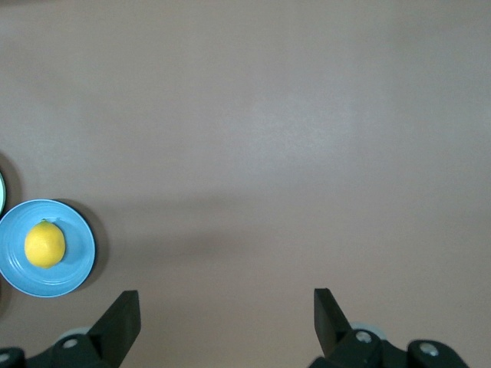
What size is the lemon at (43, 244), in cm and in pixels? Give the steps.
Actual span: about 7.7 cm
Edges: (29, 230), (59, 260)
Span in the image = sqrt((59 - 29)^2 + (260 - 230)^2) = 42 px
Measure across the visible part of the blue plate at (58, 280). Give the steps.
Actual span: about 19.7 cm
Edges: (47, 199), (47, 297)
Span in the image = 297 - 199 = 98 px
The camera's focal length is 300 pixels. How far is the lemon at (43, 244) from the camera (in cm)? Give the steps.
Depth = focal length * actual span / span in the image = 300 * 7.7 / 42 = 55.0 cm
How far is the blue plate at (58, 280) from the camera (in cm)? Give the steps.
Depth = focal length * actual span / span in the image = 300 * 19.7 / 98 = 60.3 cm
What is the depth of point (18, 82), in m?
0.58
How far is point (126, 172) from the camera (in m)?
0.59
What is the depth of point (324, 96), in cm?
58.5
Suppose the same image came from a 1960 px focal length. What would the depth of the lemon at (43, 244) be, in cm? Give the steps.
Depth = focal length * actual span / span in the image = 1960 * 7.7 / 42 = 359.3 cm
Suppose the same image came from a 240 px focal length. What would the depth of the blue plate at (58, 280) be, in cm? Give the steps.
Depth = focal length * actual span / span in the image = 240 * 19.7 / 98 = 48.2 cm
